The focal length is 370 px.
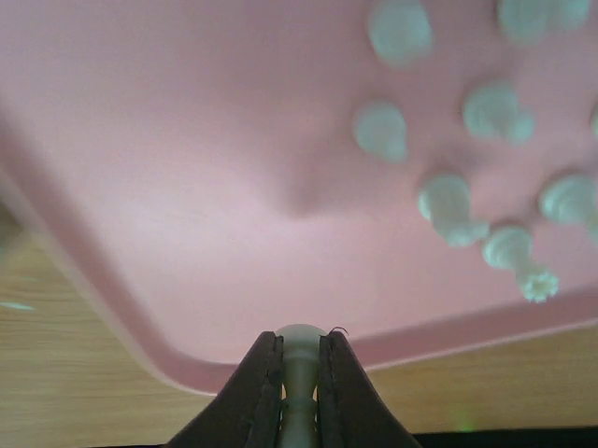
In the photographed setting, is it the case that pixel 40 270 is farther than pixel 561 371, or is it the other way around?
pixel 561 371

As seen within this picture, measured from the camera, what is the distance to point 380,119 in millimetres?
113

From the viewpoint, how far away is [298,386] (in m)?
0.082

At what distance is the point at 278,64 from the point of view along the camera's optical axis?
0.109 meters

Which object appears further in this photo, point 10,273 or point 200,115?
point 10,273

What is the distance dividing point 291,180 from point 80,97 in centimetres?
7.2

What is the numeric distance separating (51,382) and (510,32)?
0.250m

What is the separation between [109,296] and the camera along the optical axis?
0.477 feet

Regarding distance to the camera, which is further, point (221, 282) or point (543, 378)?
point (543, 378)

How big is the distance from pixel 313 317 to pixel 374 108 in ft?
0.306

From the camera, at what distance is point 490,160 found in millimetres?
124

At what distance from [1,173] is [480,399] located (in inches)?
9.37

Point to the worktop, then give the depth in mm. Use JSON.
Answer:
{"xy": [84, 373], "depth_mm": 187}

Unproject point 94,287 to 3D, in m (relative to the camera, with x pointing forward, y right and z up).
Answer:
(0.140, -0.079, -0.025)

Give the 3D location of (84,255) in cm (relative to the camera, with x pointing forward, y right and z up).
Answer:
(13.7, -8.1, -1.2)

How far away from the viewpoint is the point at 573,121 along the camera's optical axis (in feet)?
0.384

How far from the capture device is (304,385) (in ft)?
0.270

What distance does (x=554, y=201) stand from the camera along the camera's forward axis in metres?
0.125
